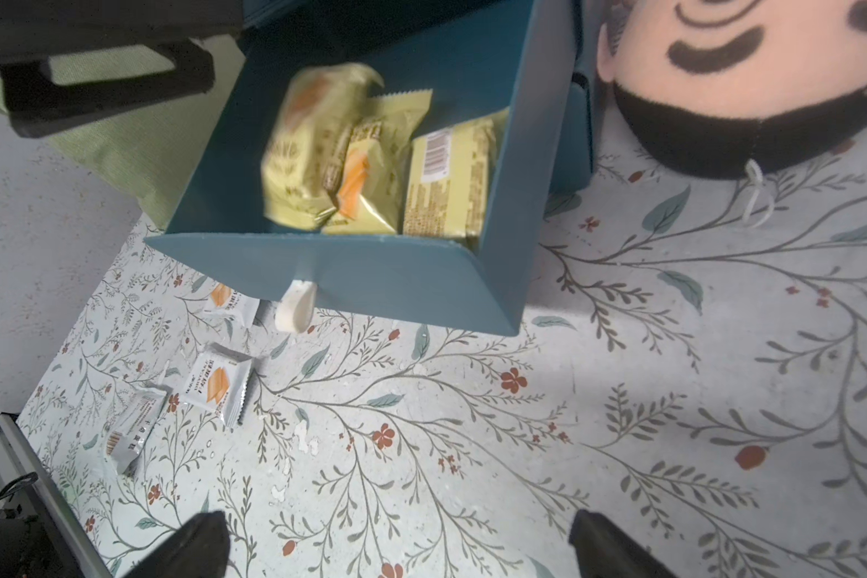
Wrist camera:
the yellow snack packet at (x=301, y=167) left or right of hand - Left.
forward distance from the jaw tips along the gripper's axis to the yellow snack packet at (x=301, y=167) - 131 mm.
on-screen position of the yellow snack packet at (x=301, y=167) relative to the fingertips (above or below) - Above.
